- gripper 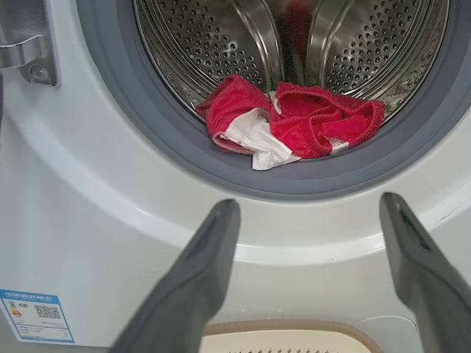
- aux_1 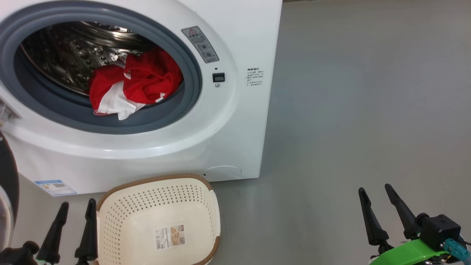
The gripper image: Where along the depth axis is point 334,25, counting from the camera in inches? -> 20.4
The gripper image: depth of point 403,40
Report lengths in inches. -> 20.4
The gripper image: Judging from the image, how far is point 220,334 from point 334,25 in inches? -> 18.0
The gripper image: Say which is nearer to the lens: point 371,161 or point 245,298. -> point 371,161
